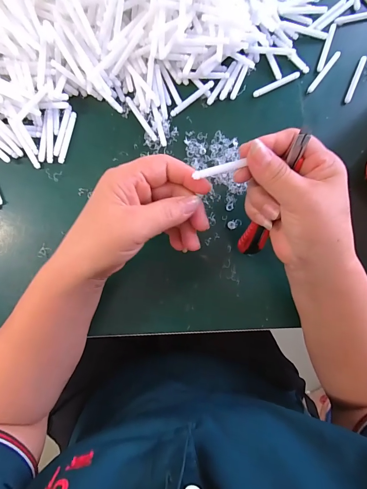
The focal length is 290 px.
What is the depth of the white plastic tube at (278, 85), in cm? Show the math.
Endpoints: (252, 96), (300, 73)
Actual span: about 6.1 cm
Span in pixels = sqrt((300 - 252)^2 + (96 - 73)^2) = 53 px
Distance = focal length * actual span / span in pixels = 290 * 6.1 / 53 = 33.4 cm
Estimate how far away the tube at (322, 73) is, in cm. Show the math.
Endpoints: (340, 51), (307, 94)
Actual span: about 6.3 cm
Span in pixels = sqrt((340 - 307)^2 + (94 - 51)^2) = 54 px
Distance = focal length * actual span / span in pixels = 290 * 6.3 / 54 = 33.8 cm
